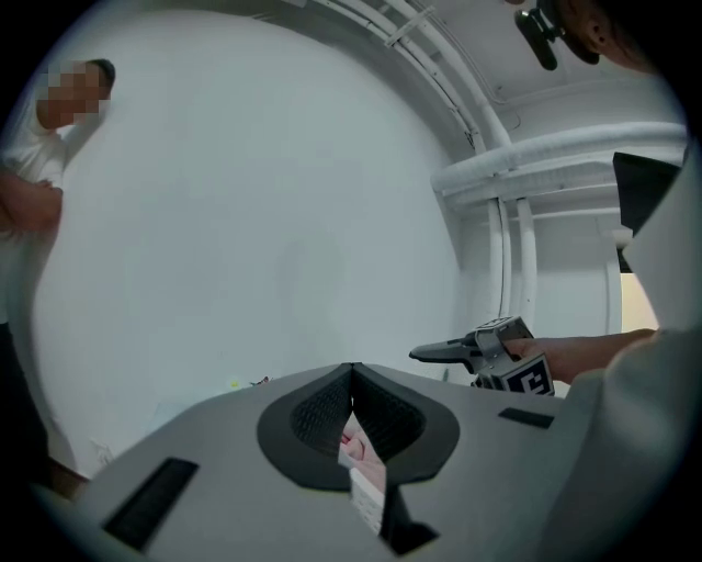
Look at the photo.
viewer distance to pixel (298,242) ... 44.0 cm
pixel (332,332) range from camera ... 50.6 cm
nearer of pixel (291,231) and pixel (425,139) ... pixel (291,231)
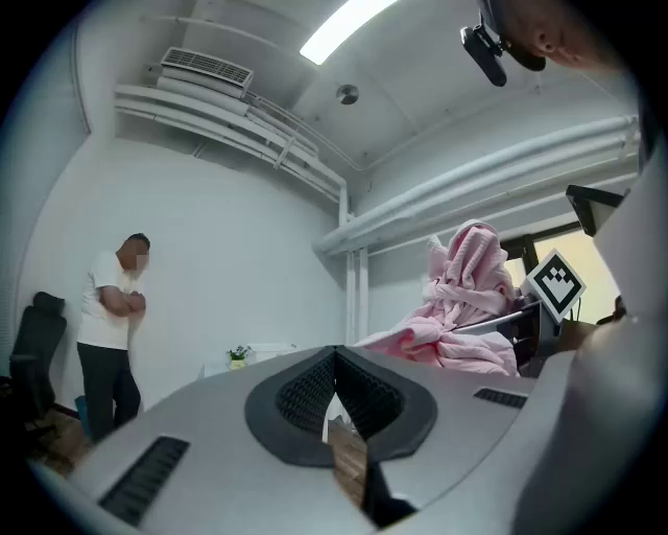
viewer distance to pixel (196,237) ... 90.4 cm
pixel (228,311) range from camera ... 100.4 cm
